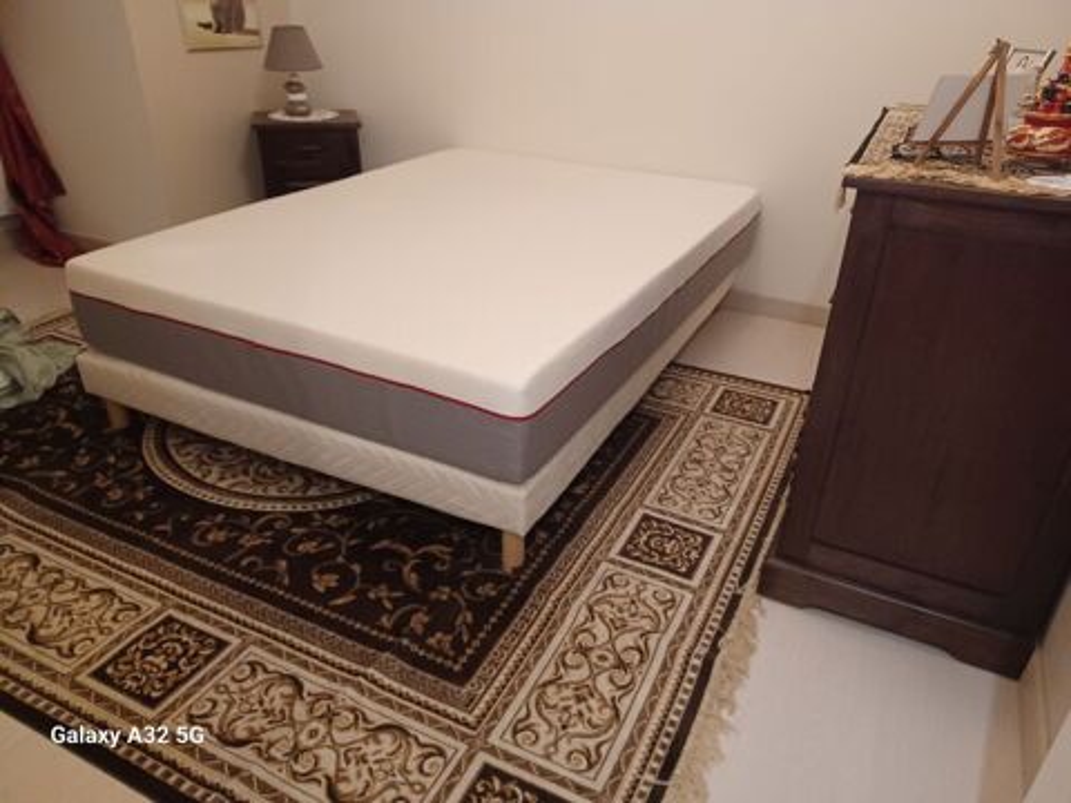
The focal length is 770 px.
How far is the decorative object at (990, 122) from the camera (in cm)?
138.3
